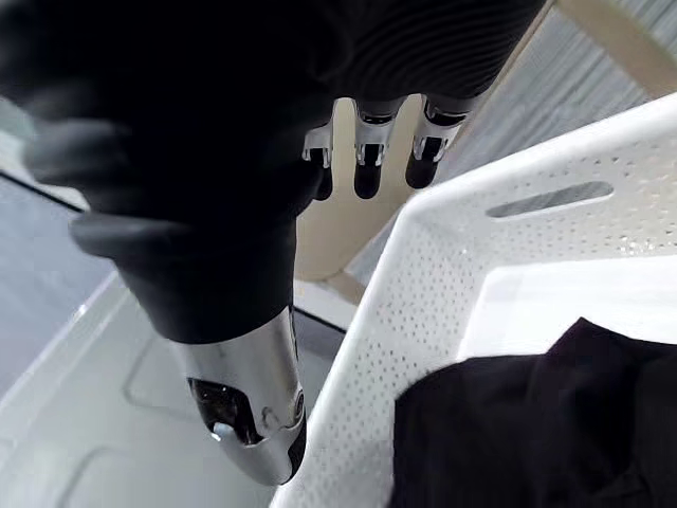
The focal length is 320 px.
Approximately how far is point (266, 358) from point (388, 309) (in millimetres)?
272

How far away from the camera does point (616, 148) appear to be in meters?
0.18

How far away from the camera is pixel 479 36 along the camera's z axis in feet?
0.20

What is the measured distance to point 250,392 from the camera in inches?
2.60

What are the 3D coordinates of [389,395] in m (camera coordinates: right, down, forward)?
(0.058, 0.127, 0.312)

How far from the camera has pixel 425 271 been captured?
341mm

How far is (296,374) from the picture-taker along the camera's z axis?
0.245 feet

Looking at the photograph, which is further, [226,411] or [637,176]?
[637,176]

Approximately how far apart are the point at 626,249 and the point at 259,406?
0.30 m

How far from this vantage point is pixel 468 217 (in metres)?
0.30

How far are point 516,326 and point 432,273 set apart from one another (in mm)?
93

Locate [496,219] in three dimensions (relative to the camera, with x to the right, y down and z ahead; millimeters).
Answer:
(149, -41, 288)

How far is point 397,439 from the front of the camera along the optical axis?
0.30 metres

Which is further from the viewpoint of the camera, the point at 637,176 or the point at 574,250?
the point at 574,250

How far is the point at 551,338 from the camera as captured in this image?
27.5 cm

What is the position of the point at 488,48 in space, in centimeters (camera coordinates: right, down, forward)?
(3.1, -4.3, 6.3)

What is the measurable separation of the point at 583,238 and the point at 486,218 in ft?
0.24

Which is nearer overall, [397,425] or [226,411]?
[226,411]

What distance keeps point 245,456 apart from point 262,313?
1.46 inches

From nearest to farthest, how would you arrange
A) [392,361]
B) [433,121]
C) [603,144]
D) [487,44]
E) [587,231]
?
[487,44] < [433,121] < [603,144] < [587,231] < [392,361]

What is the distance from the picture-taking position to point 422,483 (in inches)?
10.34

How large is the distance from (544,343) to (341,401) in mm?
186

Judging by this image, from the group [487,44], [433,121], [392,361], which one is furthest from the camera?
[392,361]
